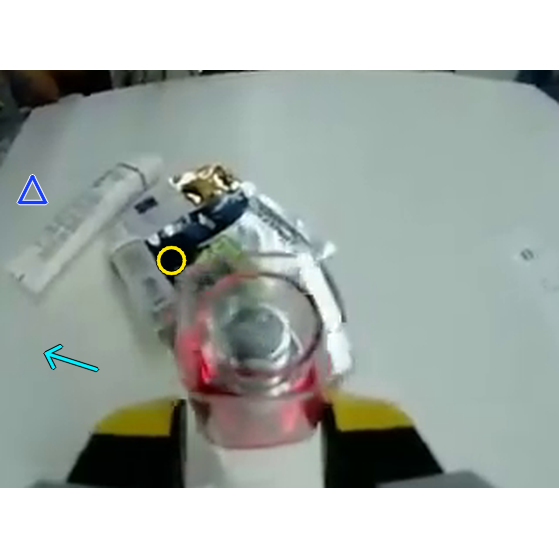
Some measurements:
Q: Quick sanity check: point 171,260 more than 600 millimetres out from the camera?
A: no
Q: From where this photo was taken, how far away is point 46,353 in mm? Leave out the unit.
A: 234
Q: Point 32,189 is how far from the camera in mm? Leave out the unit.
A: 349
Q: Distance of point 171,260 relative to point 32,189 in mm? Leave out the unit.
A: 226
